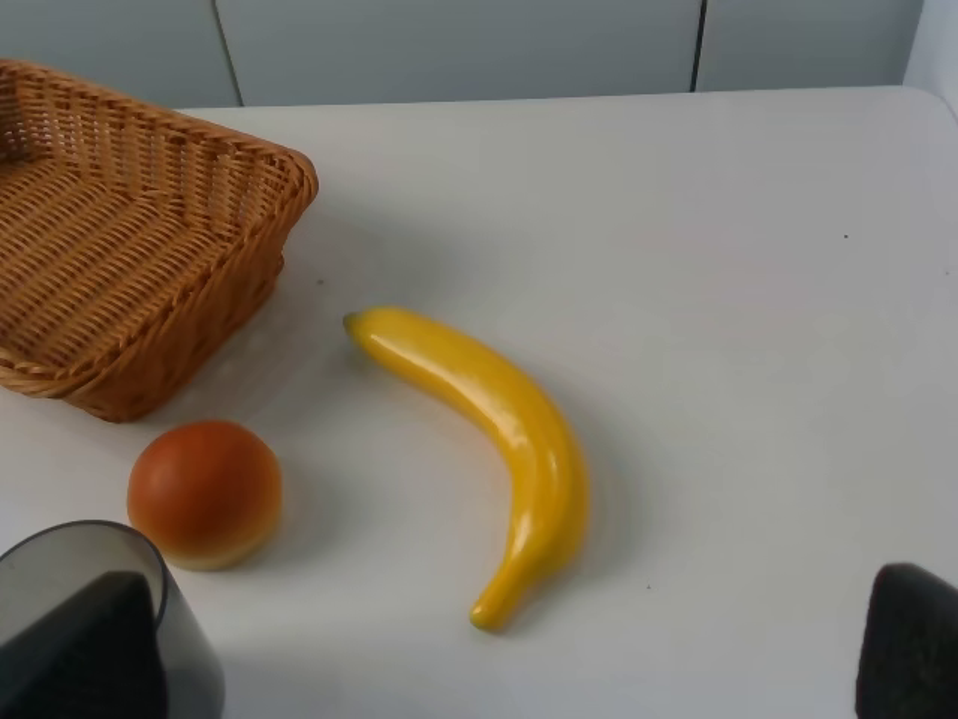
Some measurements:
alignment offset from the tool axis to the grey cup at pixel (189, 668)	10.7 centimeters left and 15.1 centimeters down
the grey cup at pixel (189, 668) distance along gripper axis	16.1 centimeters
